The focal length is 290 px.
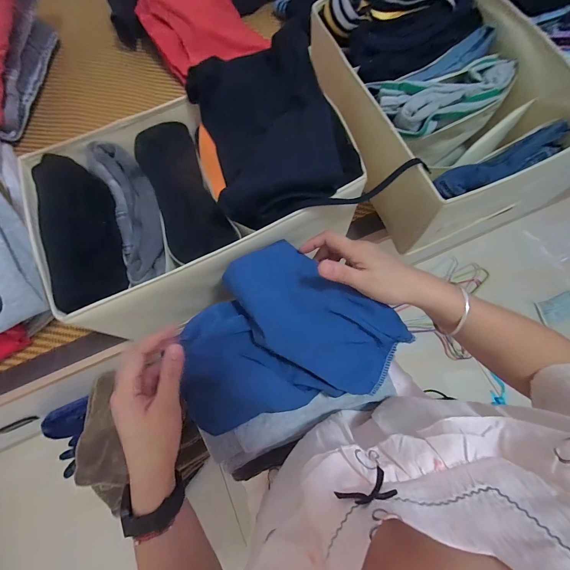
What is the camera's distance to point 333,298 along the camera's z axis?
1.084 ft

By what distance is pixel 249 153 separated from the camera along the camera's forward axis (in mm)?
395

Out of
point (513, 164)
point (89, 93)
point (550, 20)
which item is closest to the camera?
point (513, 164)

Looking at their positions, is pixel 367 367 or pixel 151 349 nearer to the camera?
pixel 151 349

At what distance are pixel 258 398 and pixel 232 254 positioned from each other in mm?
174

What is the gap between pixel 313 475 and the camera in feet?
0.798

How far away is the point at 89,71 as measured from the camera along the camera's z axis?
2.503 ft

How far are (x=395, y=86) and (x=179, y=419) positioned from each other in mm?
526

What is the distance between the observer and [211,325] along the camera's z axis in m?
0.327

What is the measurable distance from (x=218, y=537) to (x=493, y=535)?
735mm

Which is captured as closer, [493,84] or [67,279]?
[67,279]

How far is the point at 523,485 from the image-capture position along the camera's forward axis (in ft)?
0.679

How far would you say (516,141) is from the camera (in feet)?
1.418

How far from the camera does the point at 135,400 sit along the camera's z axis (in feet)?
0.821

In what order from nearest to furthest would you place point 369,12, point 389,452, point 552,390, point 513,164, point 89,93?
point 389,452, point 552,390, point 513,164, point 369,12, point 89,93

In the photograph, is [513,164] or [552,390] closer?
[552,390]

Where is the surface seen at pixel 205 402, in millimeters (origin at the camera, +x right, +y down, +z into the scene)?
(-88, 130, 319)

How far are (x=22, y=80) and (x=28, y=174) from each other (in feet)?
1.436

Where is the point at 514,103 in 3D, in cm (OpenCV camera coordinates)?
(35.6, -28.2, 44.9)

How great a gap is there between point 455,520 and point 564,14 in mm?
869

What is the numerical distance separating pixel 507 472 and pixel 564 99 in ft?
1.536

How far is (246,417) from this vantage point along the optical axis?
13.15 inches

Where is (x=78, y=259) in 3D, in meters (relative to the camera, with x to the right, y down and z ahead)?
(-0.246, -0.030, 0.345)
